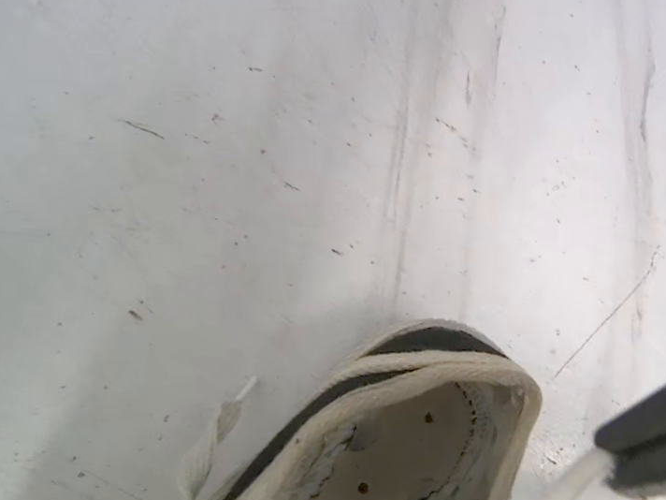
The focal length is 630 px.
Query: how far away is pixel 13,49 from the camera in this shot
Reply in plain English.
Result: 26.8 cm from the camera.
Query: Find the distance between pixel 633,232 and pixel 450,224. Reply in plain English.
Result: About 10.6 cm.
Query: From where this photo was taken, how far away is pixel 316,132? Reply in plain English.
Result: Close to 28.6 cm.
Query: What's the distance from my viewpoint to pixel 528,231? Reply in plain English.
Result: Maybe 29.7 cm.
